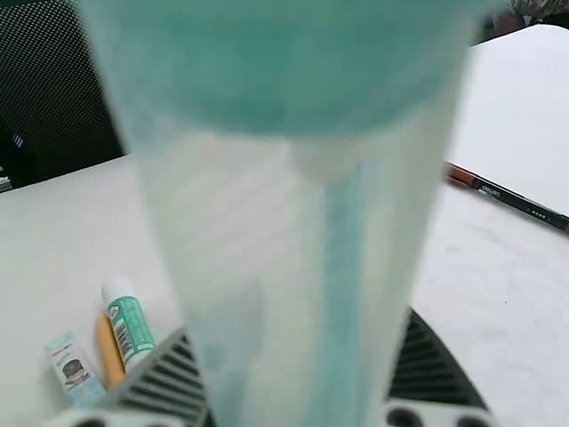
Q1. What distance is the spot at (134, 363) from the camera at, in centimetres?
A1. 20.4

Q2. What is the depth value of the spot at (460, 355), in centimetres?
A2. 21.5

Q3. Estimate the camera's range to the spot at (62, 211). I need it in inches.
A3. 13.9

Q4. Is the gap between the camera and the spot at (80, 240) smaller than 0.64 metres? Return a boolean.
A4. True

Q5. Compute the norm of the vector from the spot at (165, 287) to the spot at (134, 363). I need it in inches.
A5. 2.7

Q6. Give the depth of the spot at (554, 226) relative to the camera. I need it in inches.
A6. 11.0

